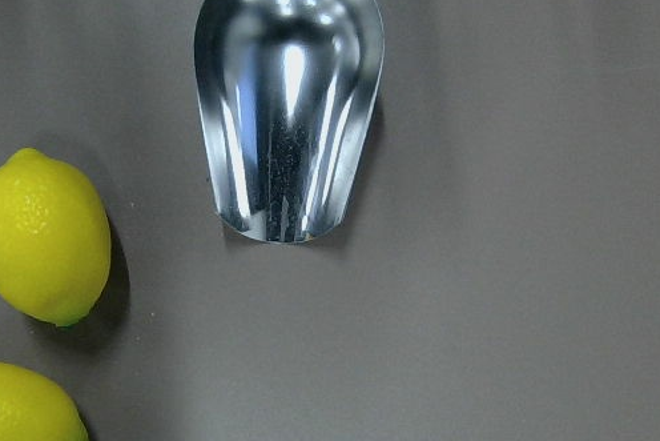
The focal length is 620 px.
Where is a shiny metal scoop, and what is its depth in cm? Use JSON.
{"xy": [289, 33], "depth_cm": 31.6}
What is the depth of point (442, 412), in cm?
35.8
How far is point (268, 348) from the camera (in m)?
0.360
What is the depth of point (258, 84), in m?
0.322
